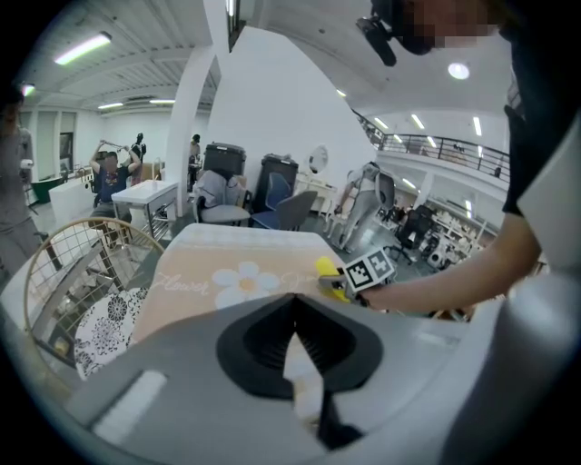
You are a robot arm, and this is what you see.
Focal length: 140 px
depth difference (the point at x=298, y=190 farther than the point at x=285, y=262) (m) = 2.11
viewer distance to the point at x=268, y=127 (m) = 2.16
distant one of the point at x=333, y=121, the point at x=242, y=264 = point at x=333, y=121
